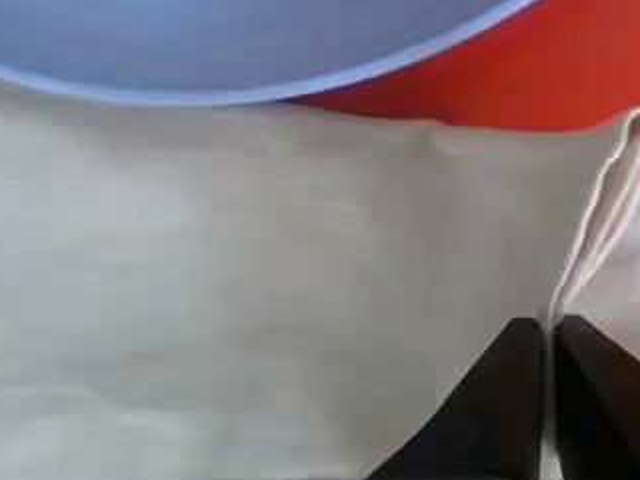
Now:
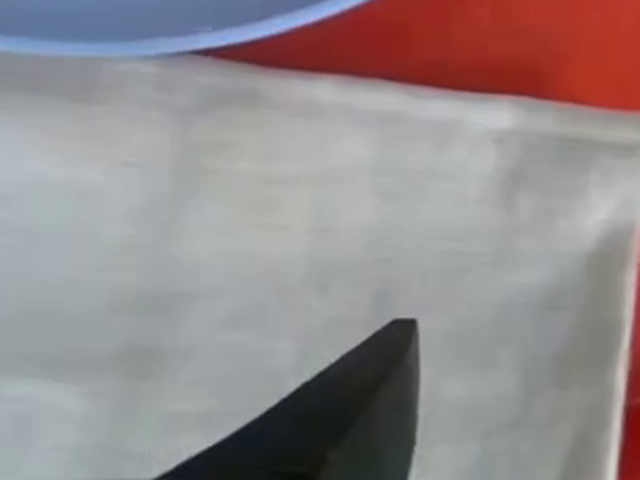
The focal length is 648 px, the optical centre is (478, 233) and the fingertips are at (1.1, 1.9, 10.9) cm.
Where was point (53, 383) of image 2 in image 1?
[168, 409]
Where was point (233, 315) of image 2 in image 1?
[331, 346]
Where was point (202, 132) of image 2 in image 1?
[299, 175]
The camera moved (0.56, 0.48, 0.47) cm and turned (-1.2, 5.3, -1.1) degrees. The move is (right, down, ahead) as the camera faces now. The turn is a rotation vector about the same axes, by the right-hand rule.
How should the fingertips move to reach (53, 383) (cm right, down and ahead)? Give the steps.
Same point in image 1: (168, 409)
Lens distortion: small, but there's too little parallax to triangulate reliably
Depth ≈ 14.0 cm
Right of the camera = (x - centre x) × depth / focal length = (53 - 478) × 14.0 / 648 = -9.2 cm
Down from the camera = (y - centre y) × depth / focal length = (383 - 233) × 14.0 / 648 = 3.2 cm
Offset = (right, down, depth) - fingertips = (-9.2, 3.2, 14.0) - (1.1, 1.9, 10.9) = (-10.3, 1.3, 3.1) cm
Would closing now pinch that exact spot? no
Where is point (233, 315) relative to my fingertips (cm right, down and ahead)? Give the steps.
Same point in image 1: (331, 346)
Lens distortion: small
Corrected for the turn = (331, 346) rotated by (1.2, -5.3, 1.1) degrees = (265, 331)
Shift in x = 265 - 233 = 32 px
Pixels from centre = 265 - 478 = -213 px
Depth = (focal length × move right - pixels from centre × move ahead) / shift = (648 × 0.56 - (-213) × 0.47) / 32 = (362.88 - (-100.11)) / 32 = 462.99 / 32 = 14.5 cm
Right of the camera = (x - centre x) × depth / focal length = (233 - 478) × 14.5 / 648 = -5.5 cm
Down from the camera = (y - centre y) × depth / focal length = (315 - 233) × 14.5 / 648 = 1.8 cm
Offset = (right, down, depth) - fingertips = (-5.5, 1.8, 14.5) - (1.1, 1.9, 10.9) = (-6.6, -0.1, 3.6) cm
Would closing now pinch that exact spot? no
